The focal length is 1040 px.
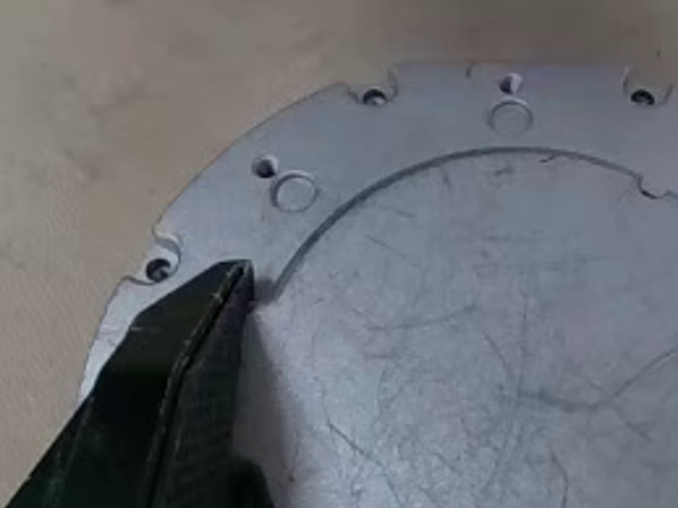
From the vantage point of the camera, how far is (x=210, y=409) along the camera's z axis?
9.1 centimetres

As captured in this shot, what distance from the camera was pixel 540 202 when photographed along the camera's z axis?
10.6 centimetres

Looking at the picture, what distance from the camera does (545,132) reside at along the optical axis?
0.365ft

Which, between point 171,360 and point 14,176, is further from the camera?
point 14,176

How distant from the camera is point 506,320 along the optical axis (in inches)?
3.92

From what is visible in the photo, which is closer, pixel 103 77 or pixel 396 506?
pixel 396 506

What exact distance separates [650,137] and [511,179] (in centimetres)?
1.6

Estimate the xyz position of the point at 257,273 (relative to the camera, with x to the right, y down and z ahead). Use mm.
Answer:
(-8, 2, 106)

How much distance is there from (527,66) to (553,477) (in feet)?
0.158

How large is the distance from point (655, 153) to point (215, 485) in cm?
5.7

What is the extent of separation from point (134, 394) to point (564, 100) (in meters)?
0.058

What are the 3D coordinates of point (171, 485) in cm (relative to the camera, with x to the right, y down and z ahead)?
(-1.2, 1.6, 7.7)

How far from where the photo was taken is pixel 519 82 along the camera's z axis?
11.6cm

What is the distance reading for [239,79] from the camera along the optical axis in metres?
0.163

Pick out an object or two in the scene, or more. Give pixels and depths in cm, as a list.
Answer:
- round grey lid [537,412]: 9.5 cm

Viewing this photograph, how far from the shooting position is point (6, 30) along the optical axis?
171mm

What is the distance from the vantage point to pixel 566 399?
0.095 m
